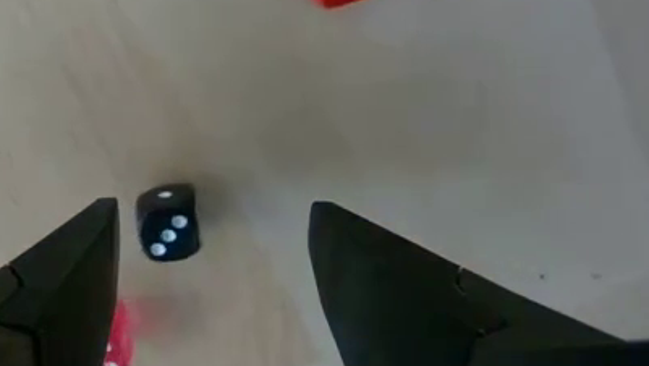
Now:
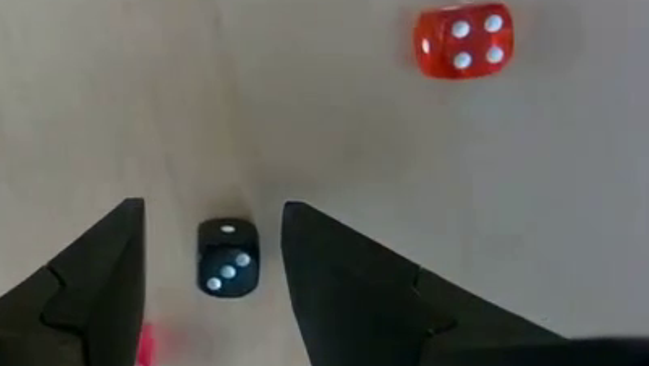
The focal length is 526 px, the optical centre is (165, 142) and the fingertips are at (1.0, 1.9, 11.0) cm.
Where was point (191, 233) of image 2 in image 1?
[132, 205]
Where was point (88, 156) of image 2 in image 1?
[27, 150]
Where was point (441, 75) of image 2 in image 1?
[329, 3]
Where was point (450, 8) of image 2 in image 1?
out of view
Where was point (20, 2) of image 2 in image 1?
out of view
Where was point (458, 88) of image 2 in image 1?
[350, 11]
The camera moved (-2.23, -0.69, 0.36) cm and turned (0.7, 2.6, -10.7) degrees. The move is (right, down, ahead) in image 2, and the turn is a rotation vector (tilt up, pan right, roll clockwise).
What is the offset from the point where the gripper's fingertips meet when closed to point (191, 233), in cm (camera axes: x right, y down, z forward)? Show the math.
Same point in image 1: (132, 205)
Lens distortion: small
With the camera's turn undone = (132, 205) rotated by (-0.7, -2.6, 10.7) degrees = (96, 202)
Parallax in x = 96 - 191 = -95 px
Pixels from centre = 96 - 165 = -69 px
Depth = (focal length × move right - pixels from centre × move ahead) / parallax = (526 × (-2.23) - (-69) × 0.36) / (-95) = (-1172.98 - (-24.84)) / (-95) = -1148.14 / (-95) = 12.1 cm
Right of the camera = (x - centre x) × depth / focal length = (191 - 165) × 12.1 / 526 = 0.6 cm
Down from the camera = (y - centre y) × depth / focal length = (233 - 142) × 12.1 / 526 = 2.1 cm
From the fingertips = (right, down, depth) - fingertips = (0.6, 2.1, 12.1) - (1.0, 1.9, 11.0) = (-0.4, 0.2, 1.1) cm
If I closed now, would that point be between the fingertips? maybe
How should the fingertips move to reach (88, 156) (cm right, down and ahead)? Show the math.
Same point in image 1: (27, 150)
Lens distortion: small
With the camera's turn undone = (27, 150) rotated by (-0.7, -2.6, 10.7) degrees = (2, 128)
Parallax in x = 2 - 88 = -86 px
Pixels from centre = 2 - 165 = -163 px
Depth = (focal length × move right - pixels from centre × move ahead) / parallax = (526 × (-2.23) - (-163) × 0.36) / (-86) = (-1172.98 - (-58.68)) / (-86) = -1114.3 / (-86) = 13.0 cm
Right of the camera = (x - centre x) × depth / focal length = (88 - 165) × 13.0 / 526 = -1.9 cm
Down from the camera = (y - centre y) × depth / focal length = (156 - 142) × 13.0 / 526 = 0.3 cm
From the fingertips = (right, down, depth) - fingertips = (-1.9, 0.3, 13.0) - (1.0, 1.9, 11.0) = (-2.9, -1.6, 2.0) cm
If I closed now, would that point be between the fingertips? no
